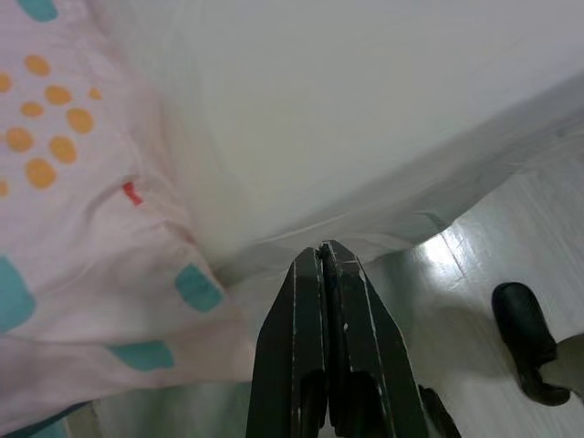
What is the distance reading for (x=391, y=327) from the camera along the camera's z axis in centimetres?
7.4

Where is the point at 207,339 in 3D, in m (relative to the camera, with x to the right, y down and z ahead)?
(-0.060, 0.083, 0.251)

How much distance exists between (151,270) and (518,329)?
61.3cm

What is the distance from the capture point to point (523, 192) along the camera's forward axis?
67.3cm

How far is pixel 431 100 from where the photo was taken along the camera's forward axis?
0.259 m

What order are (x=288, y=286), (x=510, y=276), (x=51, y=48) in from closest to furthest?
(x=288, y=286) → (x=51, y=48) → (x=510, y=276)

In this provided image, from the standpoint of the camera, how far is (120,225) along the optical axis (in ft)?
0.740

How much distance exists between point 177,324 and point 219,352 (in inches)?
1.59

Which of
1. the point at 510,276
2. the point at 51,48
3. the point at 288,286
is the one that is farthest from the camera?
the point at 510,276

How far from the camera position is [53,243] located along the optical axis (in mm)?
212

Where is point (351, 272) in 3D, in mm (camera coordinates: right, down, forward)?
(13, 13, 86)

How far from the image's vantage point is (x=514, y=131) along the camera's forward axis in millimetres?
269

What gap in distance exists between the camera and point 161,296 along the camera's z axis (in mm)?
227

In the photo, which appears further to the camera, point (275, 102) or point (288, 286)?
point (275, 102)

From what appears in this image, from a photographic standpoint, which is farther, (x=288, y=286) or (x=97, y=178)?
(x=97, y=178)

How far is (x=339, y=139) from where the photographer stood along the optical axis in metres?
0.267

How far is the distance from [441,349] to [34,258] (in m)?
0.614

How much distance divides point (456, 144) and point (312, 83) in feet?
0.374

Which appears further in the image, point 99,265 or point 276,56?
point 276,56

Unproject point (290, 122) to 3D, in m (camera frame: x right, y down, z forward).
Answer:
(-0.004, -0.071, 0.275)

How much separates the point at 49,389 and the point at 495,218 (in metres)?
0.684

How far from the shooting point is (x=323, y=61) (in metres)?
0.279

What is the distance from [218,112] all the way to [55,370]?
20.8 cm
